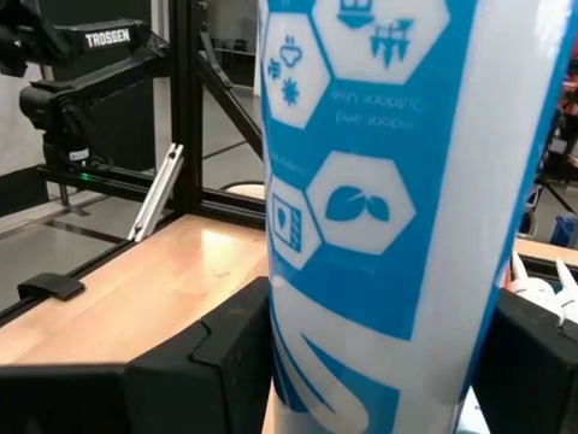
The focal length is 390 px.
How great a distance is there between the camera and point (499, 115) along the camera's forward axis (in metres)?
0.051

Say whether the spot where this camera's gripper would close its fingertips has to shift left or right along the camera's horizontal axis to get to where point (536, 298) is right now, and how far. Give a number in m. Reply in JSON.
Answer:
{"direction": "right", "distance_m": 0.195}

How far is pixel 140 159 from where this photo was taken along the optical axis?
2.822 meters

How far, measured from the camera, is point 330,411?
3.03 inches

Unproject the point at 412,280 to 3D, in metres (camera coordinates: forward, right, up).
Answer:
(0.061, 0.020, -0.010)

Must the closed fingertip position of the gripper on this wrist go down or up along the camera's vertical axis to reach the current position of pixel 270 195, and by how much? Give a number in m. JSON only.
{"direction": "up", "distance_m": 0.023}

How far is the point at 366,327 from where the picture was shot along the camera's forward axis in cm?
6.6

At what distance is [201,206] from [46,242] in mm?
1822

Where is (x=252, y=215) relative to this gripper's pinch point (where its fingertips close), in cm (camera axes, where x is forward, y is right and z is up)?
(49.2, -7.5, 2.1)

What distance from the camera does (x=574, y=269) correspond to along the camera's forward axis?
0.512m

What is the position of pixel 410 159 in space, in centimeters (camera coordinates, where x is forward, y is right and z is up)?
(5.4, 1.7, 0.8)

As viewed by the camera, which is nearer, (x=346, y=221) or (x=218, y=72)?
(x=346, y=221)

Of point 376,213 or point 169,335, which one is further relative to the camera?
point 169,335

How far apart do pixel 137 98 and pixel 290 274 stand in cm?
289.4

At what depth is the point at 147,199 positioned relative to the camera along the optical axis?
0.556 meters

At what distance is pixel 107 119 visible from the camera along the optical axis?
8.116 ft

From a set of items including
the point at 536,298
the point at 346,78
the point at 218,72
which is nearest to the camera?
the point at 346,78

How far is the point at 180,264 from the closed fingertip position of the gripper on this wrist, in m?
0.412

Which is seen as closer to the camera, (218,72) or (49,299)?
(49,299)

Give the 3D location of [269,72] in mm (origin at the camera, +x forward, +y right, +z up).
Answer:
(63, -3, 23)

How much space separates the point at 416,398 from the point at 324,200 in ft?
0.138

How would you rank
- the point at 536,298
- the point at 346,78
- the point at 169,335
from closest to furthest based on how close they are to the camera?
the point at 346,78
the point at 536,298
the point at 169,335

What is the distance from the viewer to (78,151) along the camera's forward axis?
0.690 m

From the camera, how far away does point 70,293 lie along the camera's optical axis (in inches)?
16.24

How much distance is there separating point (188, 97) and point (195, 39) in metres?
0.075

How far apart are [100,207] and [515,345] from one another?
2.706 metres

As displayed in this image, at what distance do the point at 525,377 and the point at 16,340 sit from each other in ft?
1.339
